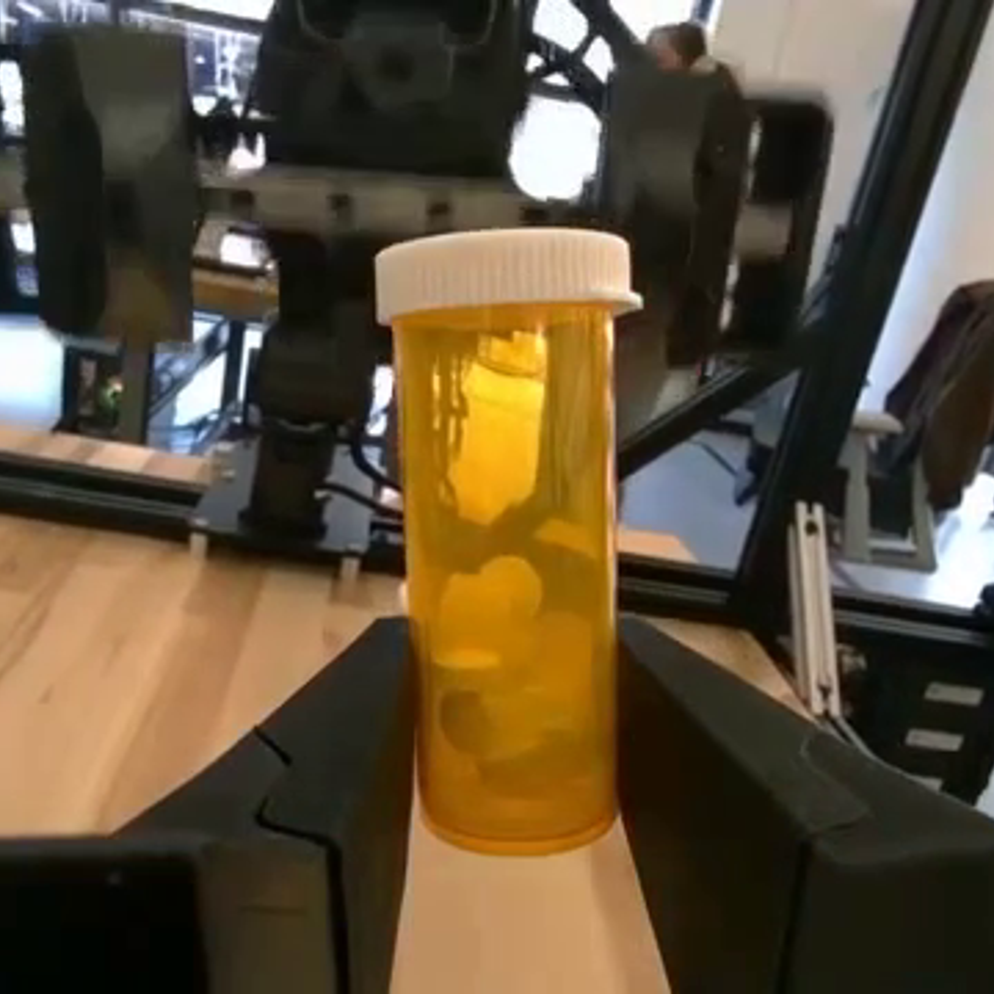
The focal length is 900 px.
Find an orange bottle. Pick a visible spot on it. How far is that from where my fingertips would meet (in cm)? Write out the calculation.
Where the fingertips would meet: pixel (506, 662), depth ~ 11.0 cm
Orange bottle: pixel (506, 539), depth ~ 9.1 cm
Ahead = object depth - fingertip depth = 9.1 - 11.0 = -1.9 cm
Right of the fingertips ~ -0.2 cm
Down from the fingertips ~ -1.6 cm
Straight-line distance = sqrt(ahead**2 + right**2 + down**2) = sqrt((-1.9)**2 + (-0.2)**2 + (-1.6)**2) = 2.5 cm
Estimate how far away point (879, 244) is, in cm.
58.0
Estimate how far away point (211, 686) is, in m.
0.477
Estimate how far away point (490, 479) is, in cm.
9.0
